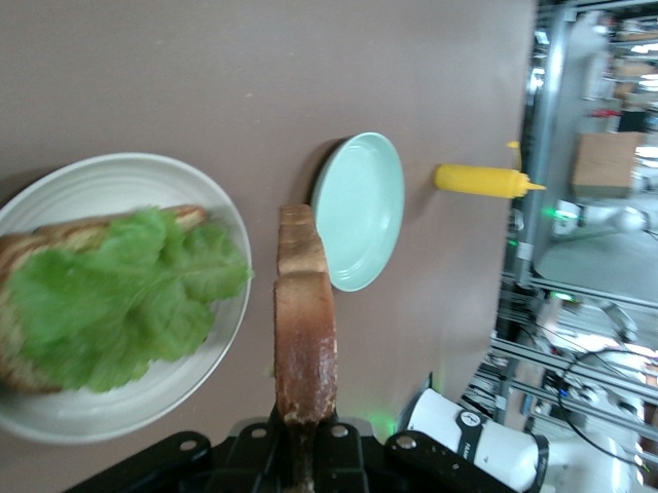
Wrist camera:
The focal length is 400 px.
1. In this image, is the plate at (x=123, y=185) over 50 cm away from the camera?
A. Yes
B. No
B
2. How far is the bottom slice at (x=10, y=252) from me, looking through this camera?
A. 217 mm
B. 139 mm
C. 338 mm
A
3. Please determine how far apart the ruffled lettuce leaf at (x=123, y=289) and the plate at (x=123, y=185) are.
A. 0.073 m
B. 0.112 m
A
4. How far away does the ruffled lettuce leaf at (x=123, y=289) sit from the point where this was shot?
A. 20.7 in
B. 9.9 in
B
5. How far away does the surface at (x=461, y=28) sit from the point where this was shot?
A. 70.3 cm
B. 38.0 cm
A
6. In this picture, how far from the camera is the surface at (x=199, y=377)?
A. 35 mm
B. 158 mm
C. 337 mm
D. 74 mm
C
